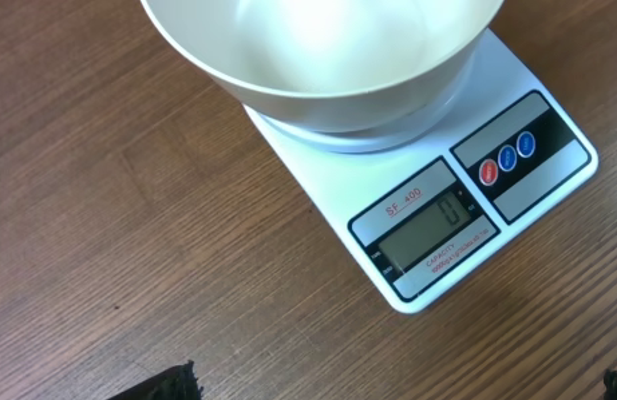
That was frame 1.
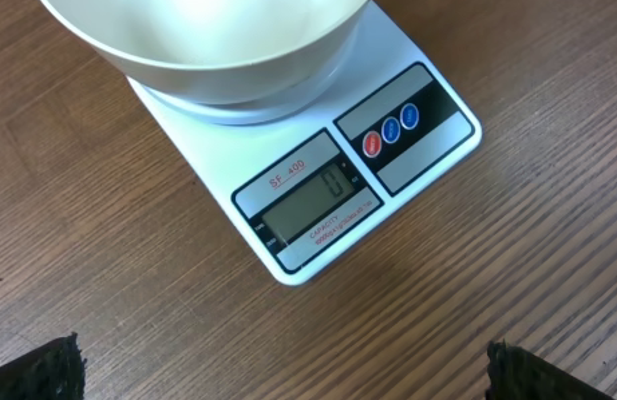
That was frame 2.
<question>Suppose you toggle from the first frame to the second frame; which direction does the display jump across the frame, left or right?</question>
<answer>Left</answer>
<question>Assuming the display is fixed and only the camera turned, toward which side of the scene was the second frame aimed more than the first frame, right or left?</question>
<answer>Right</answer>
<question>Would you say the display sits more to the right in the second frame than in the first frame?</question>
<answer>No</answer>
